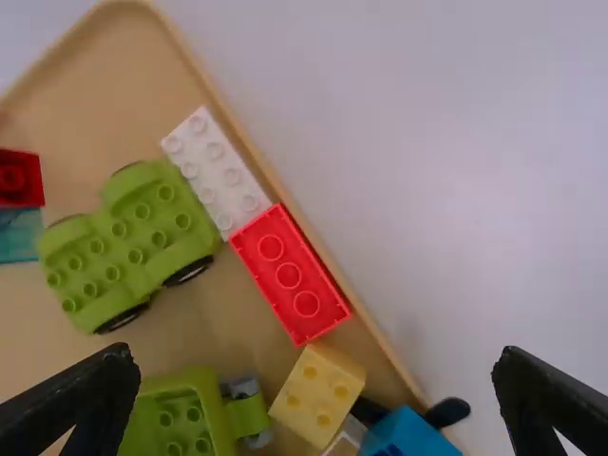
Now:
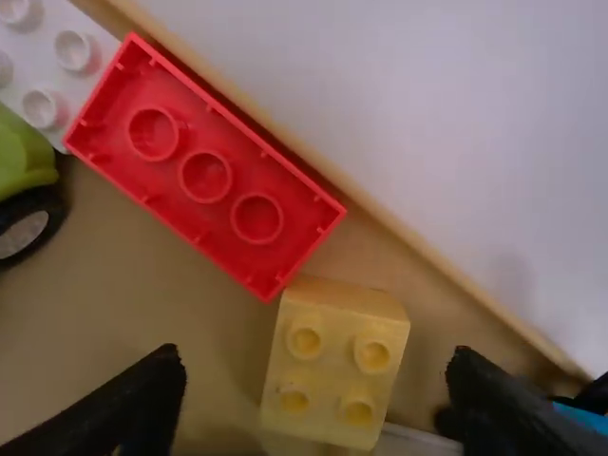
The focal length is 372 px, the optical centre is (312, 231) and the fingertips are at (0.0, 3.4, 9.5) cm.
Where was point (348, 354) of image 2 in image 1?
[328, 387]
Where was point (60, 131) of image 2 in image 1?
[228, 232]
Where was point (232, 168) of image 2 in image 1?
[302, 276]
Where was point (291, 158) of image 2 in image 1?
[332, 280]
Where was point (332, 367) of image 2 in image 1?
[318, 390]
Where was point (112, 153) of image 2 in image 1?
[248, 250]
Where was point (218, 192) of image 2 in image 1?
[292, 285]
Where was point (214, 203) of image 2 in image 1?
[288, 290]
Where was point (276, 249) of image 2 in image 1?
[311, 322]
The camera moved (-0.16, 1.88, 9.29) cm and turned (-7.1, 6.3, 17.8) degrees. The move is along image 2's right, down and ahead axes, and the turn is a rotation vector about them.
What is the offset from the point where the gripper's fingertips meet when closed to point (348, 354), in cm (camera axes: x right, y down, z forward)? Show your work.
Same point in image 1: (328, 387)
Lens distortion: small
Corrected for the turn = (328, 387) rotated by (7.1, -6.3, -17.8) degrees = (326, 330)
Shift in y = 330 - 354 = -24 px
Pixels from centre = 330 - 231 = 99 px
Depth = (focal length * move down - pixels from centre * move ahead) / shift = (372 * 1.88 - 99 * 9.29) / (-24) = (699.36 - 919.71) / (-24) = -220.35 / (-24) = 9.2 cm
Right of the camera = (x - centre x) * depth / focal length = (348 - 312) * 9.2 / 372 = 0.9 cm
Down from the camera = (y - centre y) * depth / focal length = (354 - 231) * 9.2 / 372 = 3.0 cm
From the fingertips = (right, down, depth) - fingertips = (0.9, 3.0, 9.2) - (0.0, 3.4, 9.5) = (0.9, -0.4, -0.3) cm
Between the fingers? yes
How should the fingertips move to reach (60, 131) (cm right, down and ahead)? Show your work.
Same point in image 1: (228, 232)
Lens distortion: small
Corrected for the turn = (228, 232) rotated by (7.1, -6.3, -17.8) degrees = (181, 219)
Shift in x = 181 - 60 = 121 px
Pixels from centre = 181 - 312 = -131 px
Depth = (focal length * move right - pixels from centre * move ahead) / shift = (372 * (-0.16) - (-131) * 9.29) / 121 = (-59.52 - (-1216.99)) / 121 = 1157.47 / 121 = 9.6 cm
Right of the camera = (x - centre x) * depth / focal length = (60 - 312) * 9.6 / 372 = -6.5 cm
Down from the camera = (y - centre y) * depth / focal length = (131 - 231) * 9.6 / 372 = -2.6 cm
From the fingertips = (right, down, depth) - fingertips = (-6.5, -2.6, 9.6) - (0.0, 3.4, 9.5) = (-6.5, -6.0, 0.1) cm
Between the fingers? no
